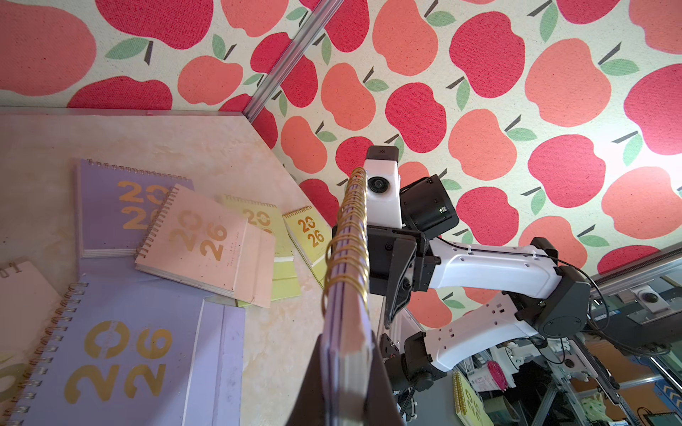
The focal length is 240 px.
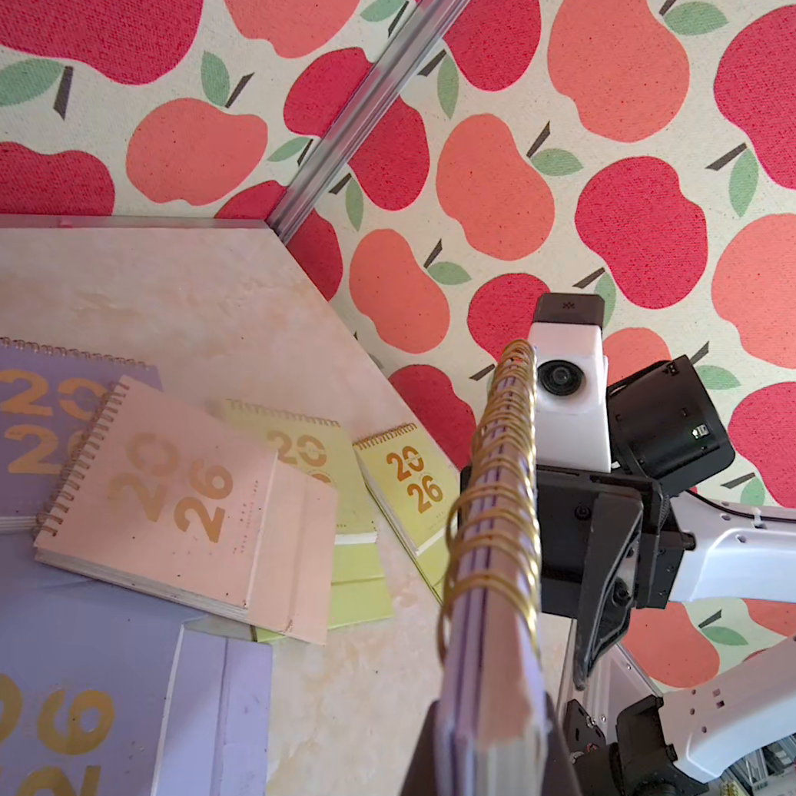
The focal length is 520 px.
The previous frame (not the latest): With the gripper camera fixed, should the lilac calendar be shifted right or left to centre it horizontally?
right
